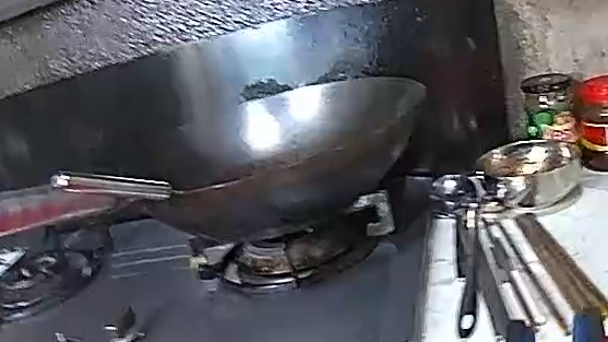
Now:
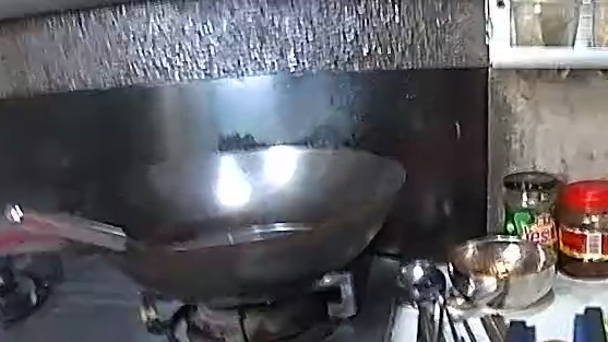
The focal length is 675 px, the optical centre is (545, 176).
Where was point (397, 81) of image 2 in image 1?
[406, 6]
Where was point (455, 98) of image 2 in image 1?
[464, 15]
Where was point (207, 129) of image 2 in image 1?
[231, 81]
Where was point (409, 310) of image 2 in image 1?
[445, 221]
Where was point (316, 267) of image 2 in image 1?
[350, 189]
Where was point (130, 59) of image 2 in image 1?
[146, 29]
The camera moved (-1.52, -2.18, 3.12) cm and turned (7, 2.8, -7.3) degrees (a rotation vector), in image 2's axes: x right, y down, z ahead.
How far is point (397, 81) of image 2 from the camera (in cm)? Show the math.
Same point in image 1: (406, 6)
Lens distortion: too large to triangulate
Estimated depth ~ 83.5 cm
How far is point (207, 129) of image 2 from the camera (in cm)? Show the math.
Same point in image 1: (231, 81)
Lens distortion: too large to triangulate
Estimated depth ~ 81.8 cm
